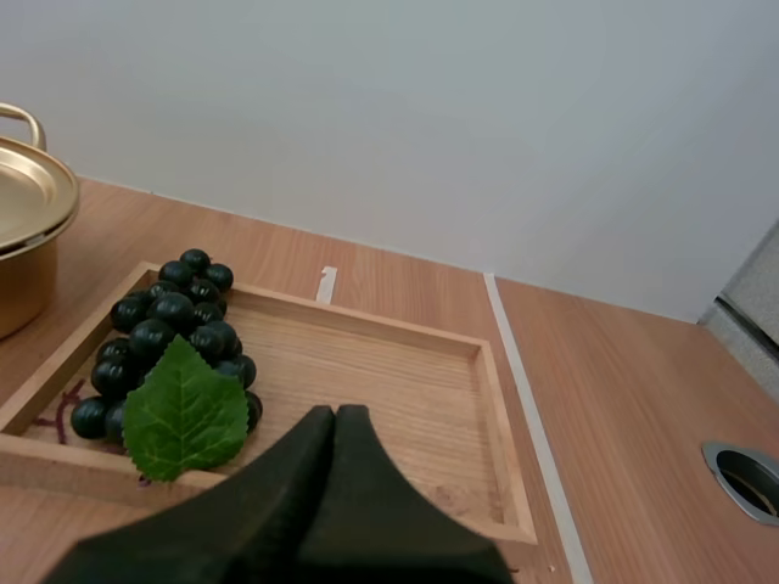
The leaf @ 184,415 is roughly 2.1 inches across.
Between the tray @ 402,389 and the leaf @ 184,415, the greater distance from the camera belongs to the tray.
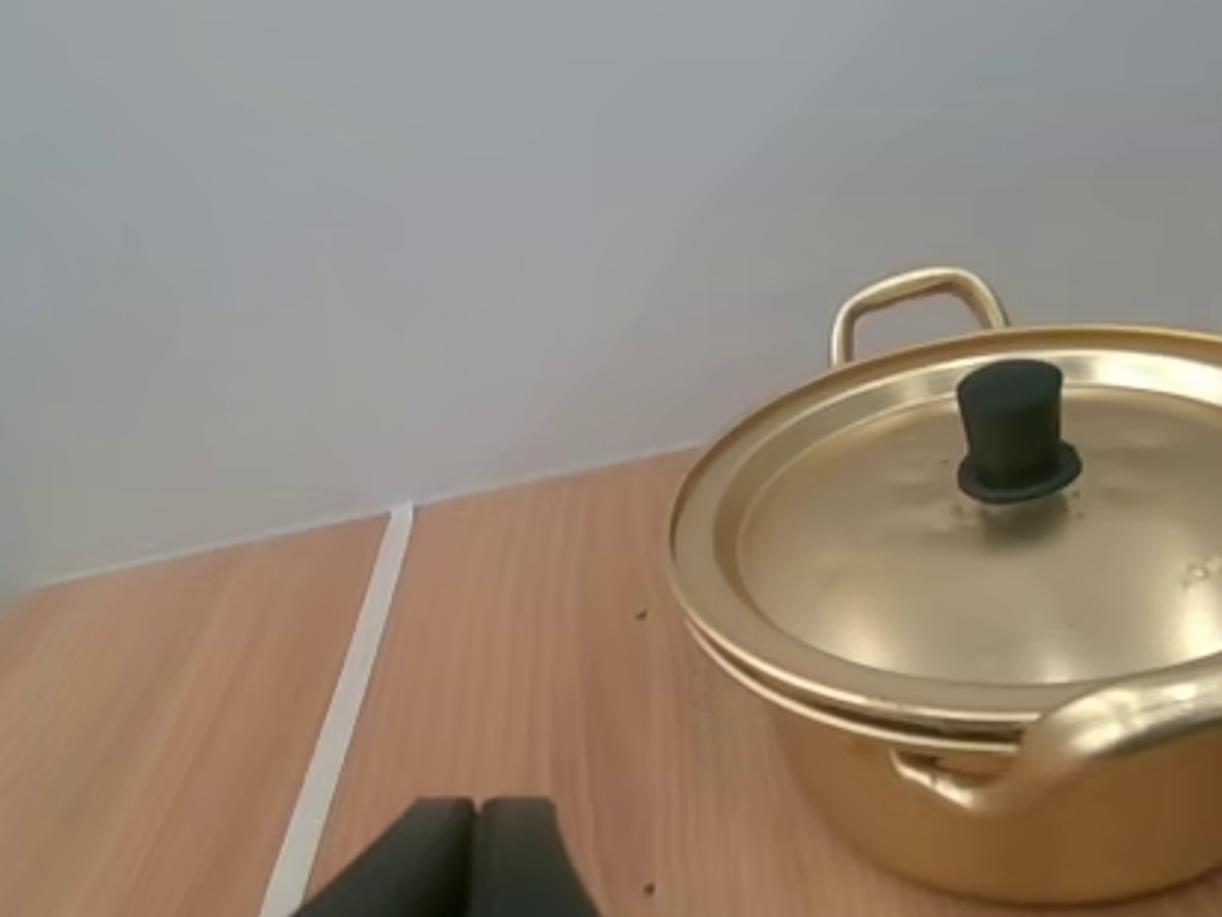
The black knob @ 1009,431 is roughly 0.8 inches across.
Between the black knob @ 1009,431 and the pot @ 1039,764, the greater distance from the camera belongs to the black knob.
